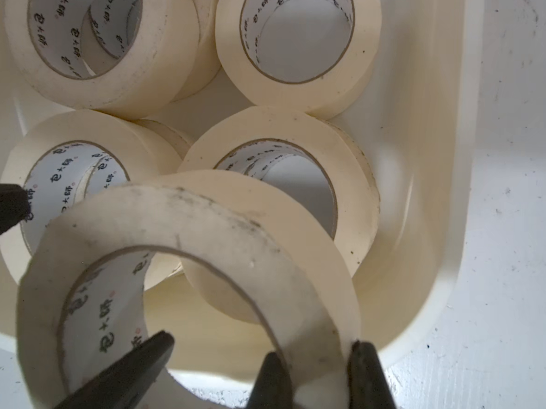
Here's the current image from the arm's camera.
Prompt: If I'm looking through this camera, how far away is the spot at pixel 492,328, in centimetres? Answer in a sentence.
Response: The spot at pixel 492,328 appears at a camera distance of 21.8 centimetres.

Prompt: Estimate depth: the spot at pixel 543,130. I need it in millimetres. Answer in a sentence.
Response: The z-distance from the camera to the spot at pixel 543,130 is 207 millimetres.

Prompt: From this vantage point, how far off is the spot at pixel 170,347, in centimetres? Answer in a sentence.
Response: From the lens, the spot at pixel 170,347 is about 10.8 centimetres away.

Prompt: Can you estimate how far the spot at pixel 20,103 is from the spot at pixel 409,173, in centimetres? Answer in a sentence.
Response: The estimated distance from the spot at pixel 20,103 to the spot at pixel 409,173 is 30.8 centimetres.

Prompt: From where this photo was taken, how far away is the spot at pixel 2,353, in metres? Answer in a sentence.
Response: From where the picture was taken, the spot at pixel 2,353 is about 0.316 metres away.

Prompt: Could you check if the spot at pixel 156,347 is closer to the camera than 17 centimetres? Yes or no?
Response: Yes.

